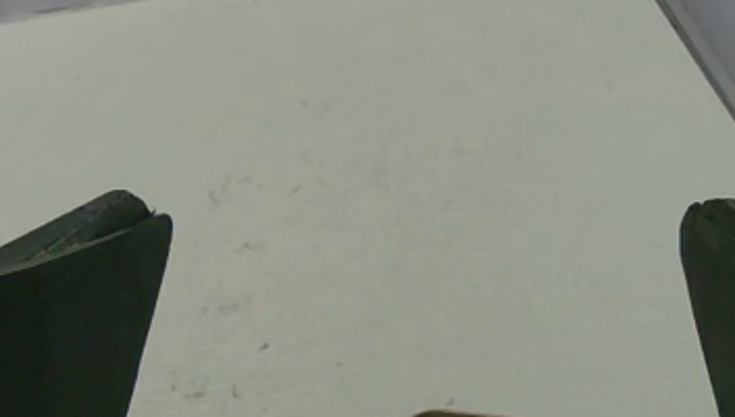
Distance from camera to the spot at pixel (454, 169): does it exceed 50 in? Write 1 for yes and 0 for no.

0

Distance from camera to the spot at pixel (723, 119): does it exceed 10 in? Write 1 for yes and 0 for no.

1

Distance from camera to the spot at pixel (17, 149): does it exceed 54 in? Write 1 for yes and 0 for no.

0

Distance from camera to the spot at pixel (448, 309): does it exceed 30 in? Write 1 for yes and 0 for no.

0

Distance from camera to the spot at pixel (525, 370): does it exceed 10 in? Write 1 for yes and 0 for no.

1

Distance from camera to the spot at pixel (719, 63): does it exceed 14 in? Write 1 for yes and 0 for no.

1

